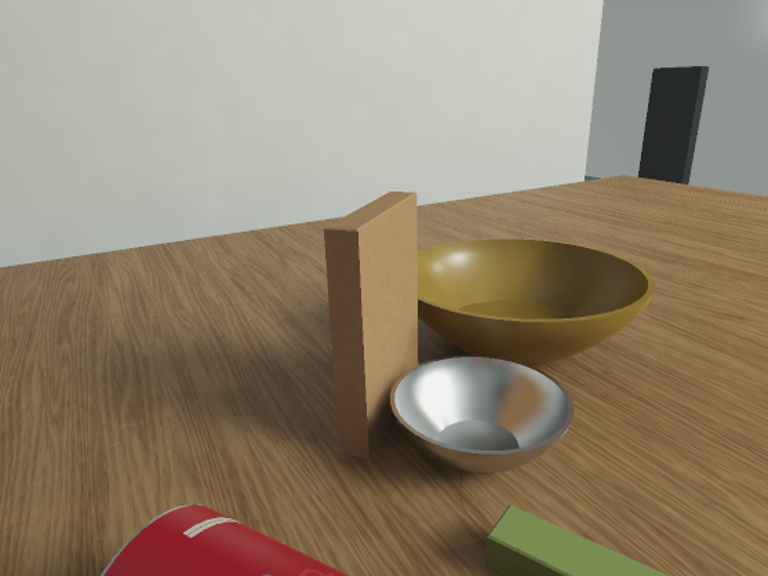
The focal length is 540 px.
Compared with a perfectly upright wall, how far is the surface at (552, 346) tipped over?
approximately 38°
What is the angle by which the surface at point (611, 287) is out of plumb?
approximately 36°
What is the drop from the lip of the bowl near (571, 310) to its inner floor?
approximately 4.1 cm
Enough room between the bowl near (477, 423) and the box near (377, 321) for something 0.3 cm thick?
yes
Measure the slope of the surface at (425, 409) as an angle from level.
approximately 47°
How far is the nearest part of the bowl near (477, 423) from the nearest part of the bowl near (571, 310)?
approximately 1.1 cm
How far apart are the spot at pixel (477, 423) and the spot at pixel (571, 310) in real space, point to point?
approximately 15.3 cm
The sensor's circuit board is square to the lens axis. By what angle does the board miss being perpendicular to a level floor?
approximately 21°
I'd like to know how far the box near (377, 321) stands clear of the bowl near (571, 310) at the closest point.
approximately 0.6 cm
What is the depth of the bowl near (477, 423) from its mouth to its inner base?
approximately 2.7 cm
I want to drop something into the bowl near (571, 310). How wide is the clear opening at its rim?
approximately 15.8 cm
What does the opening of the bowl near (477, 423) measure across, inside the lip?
approximately 8.0 cm
